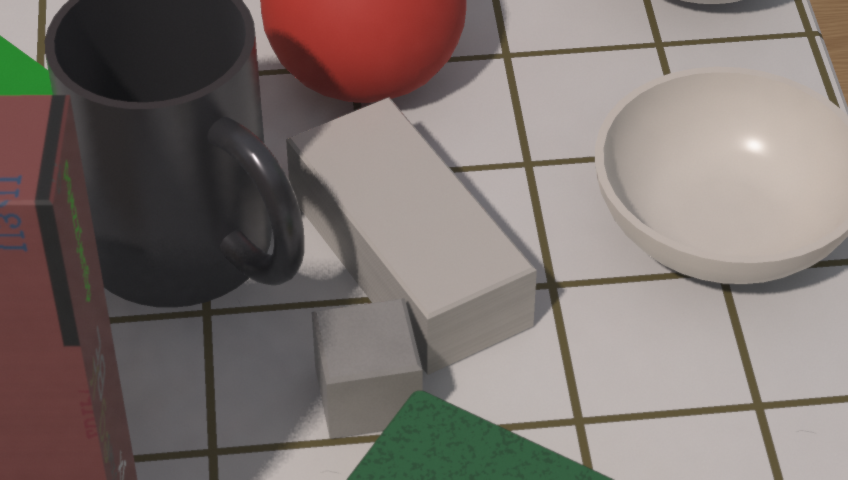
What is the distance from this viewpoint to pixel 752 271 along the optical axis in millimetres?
665

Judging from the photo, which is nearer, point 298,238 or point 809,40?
point 298,238

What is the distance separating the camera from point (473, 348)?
0.673 metres

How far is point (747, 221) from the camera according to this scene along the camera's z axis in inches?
28.03

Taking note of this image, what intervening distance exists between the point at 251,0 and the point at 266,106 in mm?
61

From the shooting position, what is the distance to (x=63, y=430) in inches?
21.10

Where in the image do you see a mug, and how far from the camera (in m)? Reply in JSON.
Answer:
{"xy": [176, 150], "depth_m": 0.637}

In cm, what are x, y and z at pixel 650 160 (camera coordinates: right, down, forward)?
(8.1, -2.8, 72.5)

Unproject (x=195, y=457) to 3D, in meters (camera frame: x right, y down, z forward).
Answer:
(-0.073, 0.069, 0.647)

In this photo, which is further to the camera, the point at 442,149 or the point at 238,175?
the point at 442,149

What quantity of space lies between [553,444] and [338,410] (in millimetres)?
70

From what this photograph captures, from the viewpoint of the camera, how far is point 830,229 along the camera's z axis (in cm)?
69.7

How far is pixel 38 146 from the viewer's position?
485 mm

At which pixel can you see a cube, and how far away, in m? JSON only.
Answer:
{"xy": [365, 365], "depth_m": 0.634}

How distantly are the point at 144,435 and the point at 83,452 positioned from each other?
4.35 inches

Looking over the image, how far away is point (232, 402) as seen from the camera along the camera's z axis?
66.2 cm

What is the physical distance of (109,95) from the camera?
694 mm

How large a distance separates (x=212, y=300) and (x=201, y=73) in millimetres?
78
